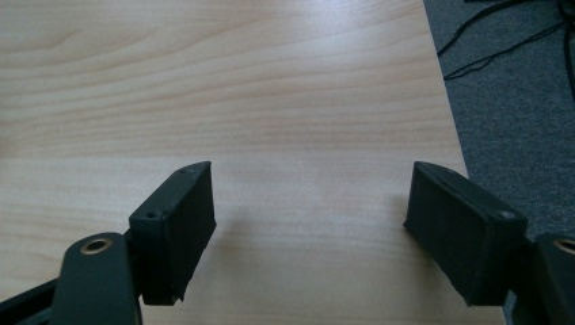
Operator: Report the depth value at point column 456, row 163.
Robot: 11.7 centimeters
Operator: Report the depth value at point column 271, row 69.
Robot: 14.6 centimeters
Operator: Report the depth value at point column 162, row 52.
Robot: 16.0 centimeters
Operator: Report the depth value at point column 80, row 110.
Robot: 14.6 centimeters
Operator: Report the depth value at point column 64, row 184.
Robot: 12.7 centimeters
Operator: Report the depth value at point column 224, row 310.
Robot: 10.0 centimeters
